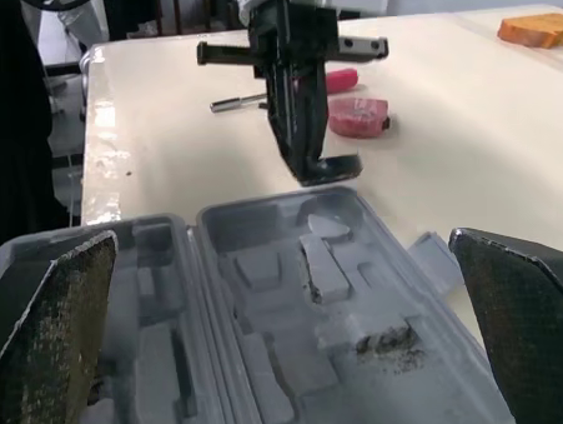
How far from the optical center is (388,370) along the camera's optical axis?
24.8 centimetres

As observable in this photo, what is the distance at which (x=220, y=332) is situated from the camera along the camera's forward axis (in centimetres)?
25.8

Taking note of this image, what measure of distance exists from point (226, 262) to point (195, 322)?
0.189ft

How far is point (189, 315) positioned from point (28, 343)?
214 mm

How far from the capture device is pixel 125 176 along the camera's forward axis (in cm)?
41.6

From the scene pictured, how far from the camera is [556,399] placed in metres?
0.072

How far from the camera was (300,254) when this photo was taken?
318 millimetres

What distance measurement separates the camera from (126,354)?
0.821ft

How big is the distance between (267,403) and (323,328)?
57 millimetres

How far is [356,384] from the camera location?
24.1cm

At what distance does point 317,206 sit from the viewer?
0.346 meters

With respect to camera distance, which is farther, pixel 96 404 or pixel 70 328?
pixel 96 404

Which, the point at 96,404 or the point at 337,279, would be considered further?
the point at 337,279

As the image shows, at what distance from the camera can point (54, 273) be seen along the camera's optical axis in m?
0.068

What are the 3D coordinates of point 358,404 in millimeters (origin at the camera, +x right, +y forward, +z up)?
(36, 232, -90)

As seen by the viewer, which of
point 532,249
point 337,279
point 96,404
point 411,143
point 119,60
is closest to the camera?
point 532,249

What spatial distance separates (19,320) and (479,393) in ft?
0.746

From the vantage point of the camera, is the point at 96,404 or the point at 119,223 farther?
the point at 119,223

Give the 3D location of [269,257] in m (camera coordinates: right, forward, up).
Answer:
(-0.009, 0.316, -0.029)

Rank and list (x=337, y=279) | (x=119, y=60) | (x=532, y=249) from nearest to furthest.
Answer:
(x=532, y=249) < (x=337, y=279) < (x=119, y=60)

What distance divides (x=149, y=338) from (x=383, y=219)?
0.190 meters

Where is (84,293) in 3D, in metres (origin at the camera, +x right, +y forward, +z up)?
(-0.033, 0.079, -0.014)

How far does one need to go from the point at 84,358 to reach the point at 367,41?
10.62 inches
